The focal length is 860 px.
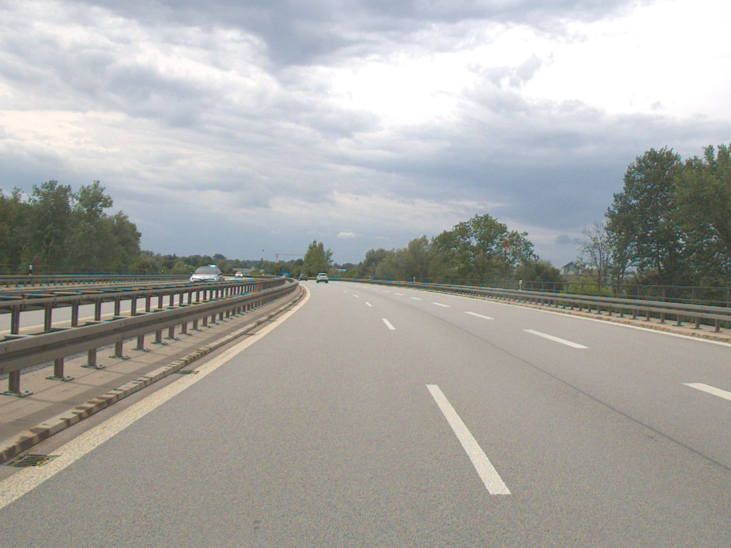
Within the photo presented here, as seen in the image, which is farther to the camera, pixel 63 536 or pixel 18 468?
pixel 18 468

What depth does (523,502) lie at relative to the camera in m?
5.82

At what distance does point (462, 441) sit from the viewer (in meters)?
7.77

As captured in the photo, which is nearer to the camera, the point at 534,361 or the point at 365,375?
the point at 365,375

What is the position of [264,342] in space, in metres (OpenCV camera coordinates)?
(-2.23, 1.45, 19.08)

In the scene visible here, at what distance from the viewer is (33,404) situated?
29.8 ft

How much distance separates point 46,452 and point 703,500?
17.5 ft

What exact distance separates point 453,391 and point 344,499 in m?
5.59

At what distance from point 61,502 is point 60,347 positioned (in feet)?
13.5

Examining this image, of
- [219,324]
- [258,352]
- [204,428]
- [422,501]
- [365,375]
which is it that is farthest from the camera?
[219,324]

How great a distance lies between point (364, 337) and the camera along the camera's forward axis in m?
21.0

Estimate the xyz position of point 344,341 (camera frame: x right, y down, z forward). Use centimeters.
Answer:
(-47, 144, 1915)

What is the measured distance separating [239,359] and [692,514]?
1095 centimetres

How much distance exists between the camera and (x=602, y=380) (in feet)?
40.9

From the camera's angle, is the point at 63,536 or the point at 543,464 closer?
the point at 63,536

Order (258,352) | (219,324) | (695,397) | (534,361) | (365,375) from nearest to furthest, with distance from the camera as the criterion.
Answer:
(695,397) → (365,375) → (534,361) → (258,352) → (219,324)

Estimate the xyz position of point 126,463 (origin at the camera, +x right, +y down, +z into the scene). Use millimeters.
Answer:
(-1902, 1442, 6950)

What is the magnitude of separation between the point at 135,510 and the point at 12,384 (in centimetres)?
507

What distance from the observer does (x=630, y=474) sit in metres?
6.57

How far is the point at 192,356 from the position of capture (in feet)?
49.4

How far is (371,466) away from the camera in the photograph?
275 inches

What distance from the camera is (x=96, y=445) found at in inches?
303

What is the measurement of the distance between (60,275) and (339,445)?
50366 millimetres
